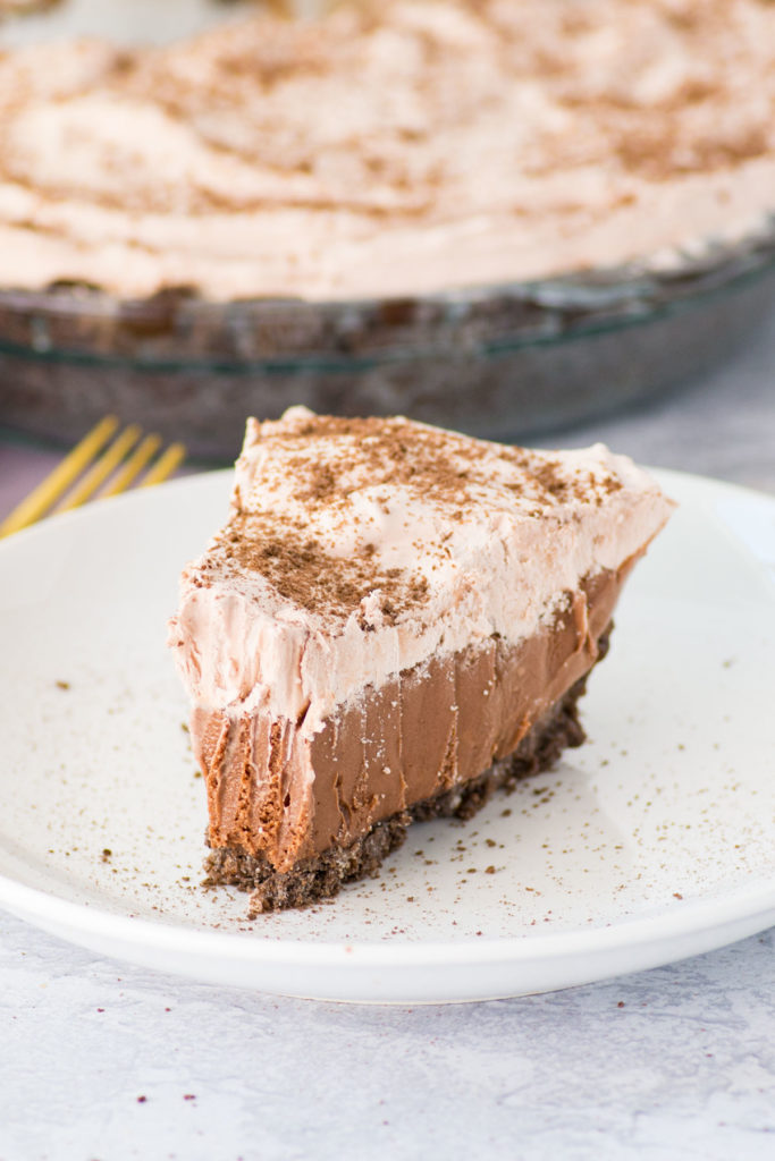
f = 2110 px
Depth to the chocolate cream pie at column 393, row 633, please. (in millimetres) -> I'd estimate 357 mm.
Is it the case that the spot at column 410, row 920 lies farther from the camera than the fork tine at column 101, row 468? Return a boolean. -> False
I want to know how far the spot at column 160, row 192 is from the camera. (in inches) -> The depth is 23.0 in.
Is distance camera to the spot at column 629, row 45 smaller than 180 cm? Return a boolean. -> True
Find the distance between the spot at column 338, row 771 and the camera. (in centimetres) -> About 36.2 cm.
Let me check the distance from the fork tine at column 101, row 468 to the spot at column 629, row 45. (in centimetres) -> About 27.9 cm apart.
